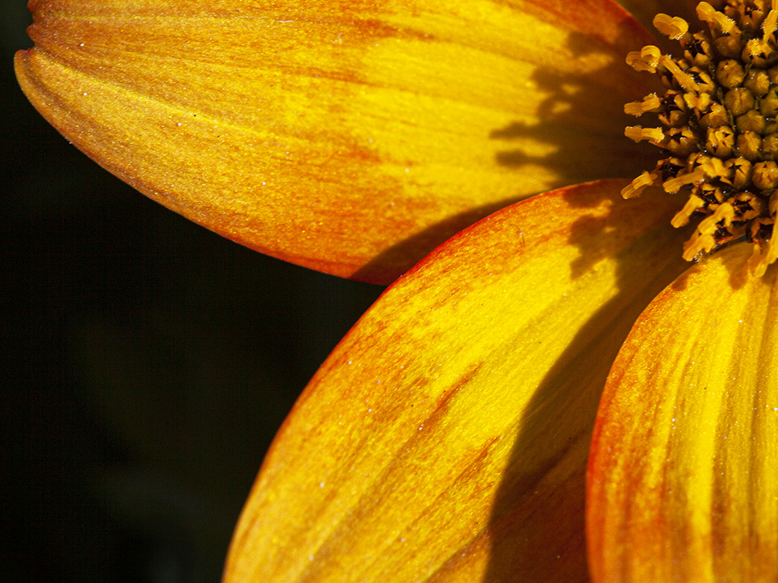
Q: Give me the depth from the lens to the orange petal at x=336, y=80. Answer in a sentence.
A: The photo places the orange petal at x=336, y=80 at a depth of 44 mm.
